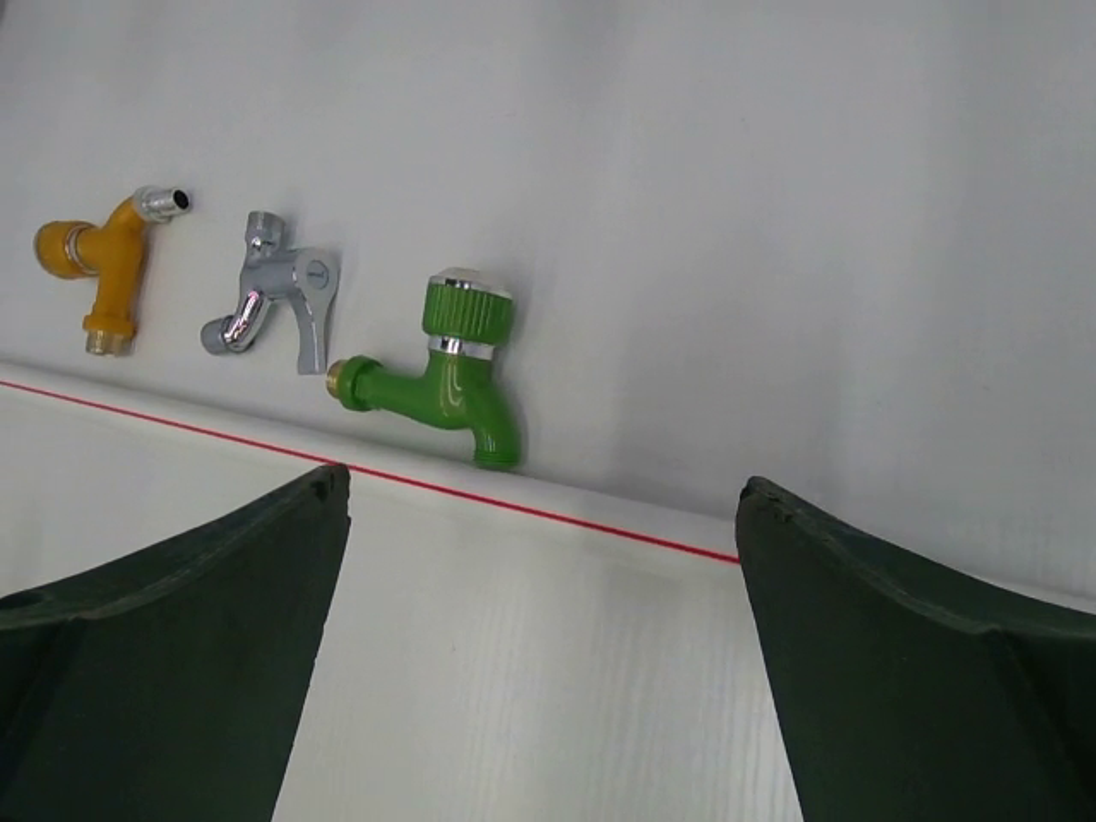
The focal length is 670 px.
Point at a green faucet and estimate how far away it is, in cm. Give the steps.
Location: (454, 394)
Edge pixels: (421, 422), (483, 282)
Apparent size = sqrt((483 - 421)**2 + (422 - 282)**2) = 153 px
Physical size ~ 6.8 cm
Depth = focal length * physical size / apparent size = 670 * 6.8 / 153 = 29.8 cm
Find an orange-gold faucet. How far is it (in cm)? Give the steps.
Location: (74, 249)
Edge pixels: (40, 230), (140, 273)
Apparent size = sqrt((140 - 40)**2 + (273 - 230)**2) = 109 px
Physical size ~ 7.1 cm
Depth = focal length * physical size / apparent size = 670 * 7.1 / 109 = 43.6 cm
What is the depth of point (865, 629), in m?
0.089
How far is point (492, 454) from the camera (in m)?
0.287
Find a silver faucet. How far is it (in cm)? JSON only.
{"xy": [298, 274], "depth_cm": 33.9}
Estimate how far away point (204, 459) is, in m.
0.380
